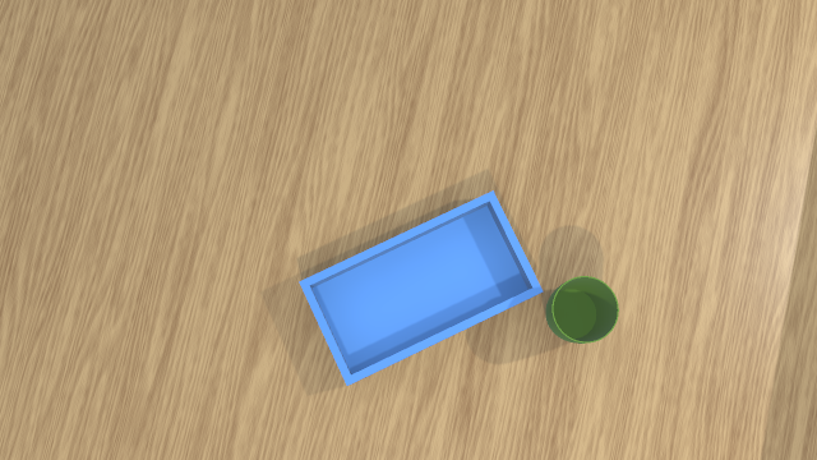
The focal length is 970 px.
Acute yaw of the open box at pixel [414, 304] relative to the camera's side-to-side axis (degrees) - 25°
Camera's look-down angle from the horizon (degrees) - 82°
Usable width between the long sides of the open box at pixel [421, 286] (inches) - 3.2 inches
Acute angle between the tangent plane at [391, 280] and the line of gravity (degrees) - 90°
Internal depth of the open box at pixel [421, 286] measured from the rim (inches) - 1.0 inches
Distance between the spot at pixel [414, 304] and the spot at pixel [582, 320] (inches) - 5.7 inches
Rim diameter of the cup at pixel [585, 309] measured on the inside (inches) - 2.0 inches
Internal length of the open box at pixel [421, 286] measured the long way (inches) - 6.6 inches
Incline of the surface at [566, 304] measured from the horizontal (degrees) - 0°
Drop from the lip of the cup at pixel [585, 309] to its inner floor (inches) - 2.4 inches
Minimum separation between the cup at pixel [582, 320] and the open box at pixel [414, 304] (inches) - 0.3 inches
